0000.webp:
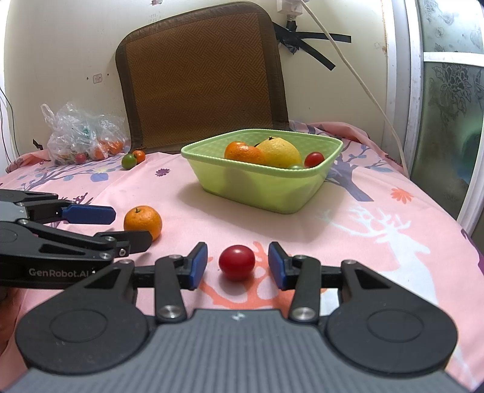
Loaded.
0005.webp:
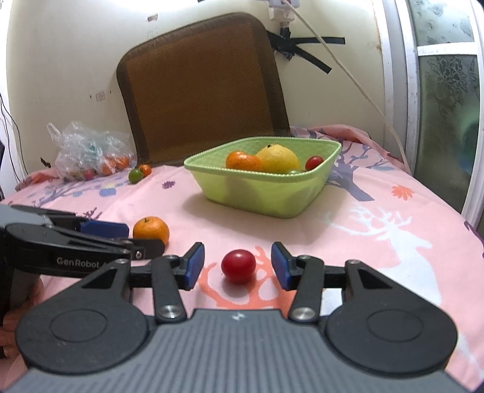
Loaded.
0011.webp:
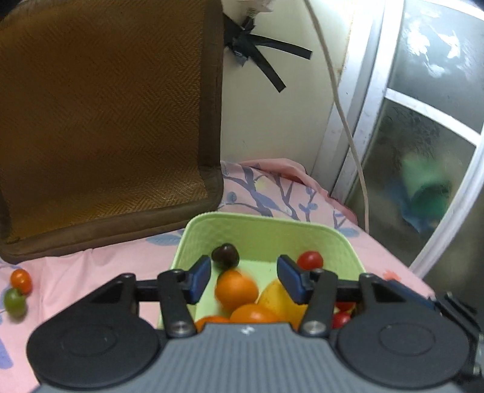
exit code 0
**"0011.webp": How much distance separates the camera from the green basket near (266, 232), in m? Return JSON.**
{"answer_m": 0.248}

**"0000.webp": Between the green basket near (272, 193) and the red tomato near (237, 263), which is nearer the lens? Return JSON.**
{"answer": "red tomato"}

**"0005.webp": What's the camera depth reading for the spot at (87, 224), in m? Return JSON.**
{"answer_m": 0.186}

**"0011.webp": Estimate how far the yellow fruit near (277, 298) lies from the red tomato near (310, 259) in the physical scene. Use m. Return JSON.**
{"answer_m": 0.084}

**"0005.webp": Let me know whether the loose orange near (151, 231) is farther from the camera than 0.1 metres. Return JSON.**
{"answer": true}

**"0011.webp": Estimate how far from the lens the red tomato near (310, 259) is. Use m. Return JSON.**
{"answer_m": 0.230}

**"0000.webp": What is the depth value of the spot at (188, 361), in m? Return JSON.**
{"answer_m": 0.037}

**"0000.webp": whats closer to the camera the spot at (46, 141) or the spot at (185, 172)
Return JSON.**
{"answer": "spot at (185, 172)"}

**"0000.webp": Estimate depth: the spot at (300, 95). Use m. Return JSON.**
{"answer_m": 0.469}

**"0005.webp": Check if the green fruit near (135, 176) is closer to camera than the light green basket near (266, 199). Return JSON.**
{"answer": false}

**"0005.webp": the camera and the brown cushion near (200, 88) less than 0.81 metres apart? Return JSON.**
{"answer": true}

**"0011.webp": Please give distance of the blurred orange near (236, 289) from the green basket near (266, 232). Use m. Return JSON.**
{"answer_m": 0.089}

